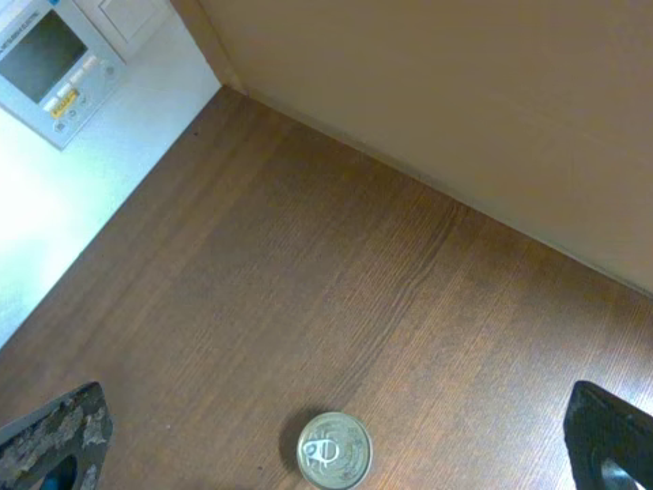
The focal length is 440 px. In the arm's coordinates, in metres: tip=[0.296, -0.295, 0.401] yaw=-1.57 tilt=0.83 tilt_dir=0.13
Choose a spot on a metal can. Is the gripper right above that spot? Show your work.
Metal can: at (333, 451)
Where the gripper would land: (396, 420)
Error right in the image: about -0.062 m
Error up in the image: about -0.029 m
Image right, in the arm's axes = (cos(yaw), sin(yaw)) = (cos(-1.57), sin(-1.57)) = (0.001, -1.000)
Image up, in the arm's axes = (-sin(yaw), cos(yaw)) = (1.000, 0.001)
Move = error right * image right + error up * image up = -0.062 * (0.001, -1.000) + (-0.029) * (1.000, 0.001) = (-0.029, 0.062) m
New position = tip + move = (0.296, -0.295) + (-0.029, 0.062) = (0.267, -0.233) m
Length of the move = sqrt((-0.029)^2 + 0.062^2) = 0.068 m
Lined up (within 0.02 m)? 0.068 >= 0.02, so no
